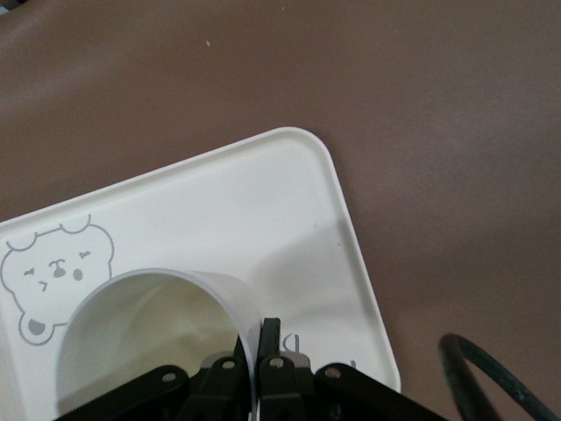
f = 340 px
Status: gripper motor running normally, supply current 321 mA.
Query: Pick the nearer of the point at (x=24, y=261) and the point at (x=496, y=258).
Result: The point at (x=496, y=258).
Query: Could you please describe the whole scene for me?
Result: A white tray with a grey line drawing of a cartoon animal lies on a plain brown surface. A white cup is over the tray, with black gripper fingers at its rim. A black cable curves in at the lower right.
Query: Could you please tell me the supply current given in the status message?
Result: The supply current is 321 mA.
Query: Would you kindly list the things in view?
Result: White tray, white cup, black gripper, black cable, brown surface.
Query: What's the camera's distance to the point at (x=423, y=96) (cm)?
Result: Around 24.9 cm.
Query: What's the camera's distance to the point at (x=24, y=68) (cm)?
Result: Around 28.4 cm.
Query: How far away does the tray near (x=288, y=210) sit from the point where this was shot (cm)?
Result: Around 25.6 cm.
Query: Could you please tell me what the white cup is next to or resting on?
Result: The white cup is on the white tray, next to the cartoon animal drawing.
